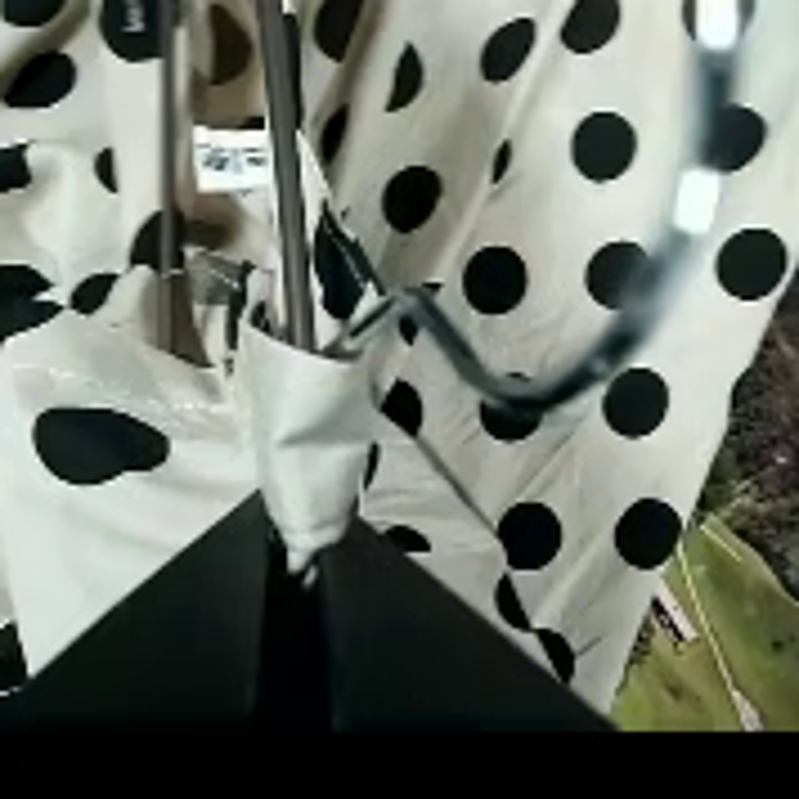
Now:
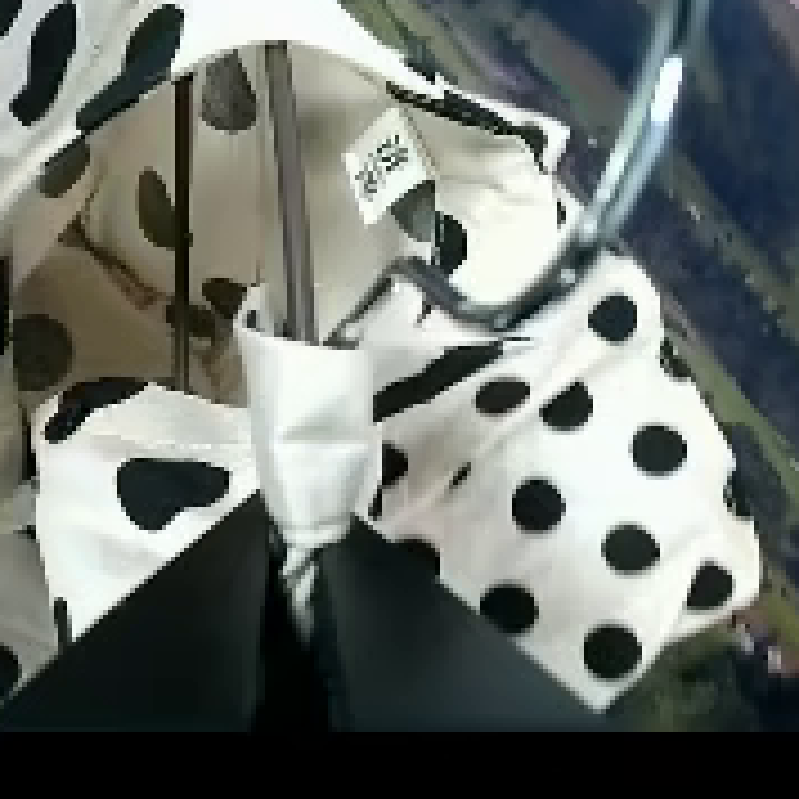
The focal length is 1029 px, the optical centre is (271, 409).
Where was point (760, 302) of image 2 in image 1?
out of view
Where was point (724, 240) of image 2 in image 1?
out of view
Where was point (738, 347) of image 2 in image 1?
out of view
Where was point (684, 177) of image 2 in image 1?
out of view
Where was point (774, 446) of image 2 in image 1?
out of view
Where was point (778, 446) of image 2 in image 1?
out of view
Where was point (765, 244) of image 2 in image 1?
out of view
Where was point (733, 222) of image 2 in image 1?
out of view
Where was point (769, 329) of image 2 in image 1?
out of view
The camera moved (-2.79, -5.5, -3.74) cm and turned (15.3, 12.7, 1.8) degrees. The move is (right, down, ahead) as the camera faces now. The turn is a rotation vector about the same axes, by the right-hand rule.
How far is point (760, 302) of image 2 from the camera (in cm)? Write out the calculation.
In image 1: out of view, so can't triangulate
Estimated depth ≈ 52.5 cm
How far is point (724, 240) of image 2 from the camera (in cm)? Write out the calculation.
In image 1: out of view, so can't triangulate
Estimated depth ≈ 53.1 cm
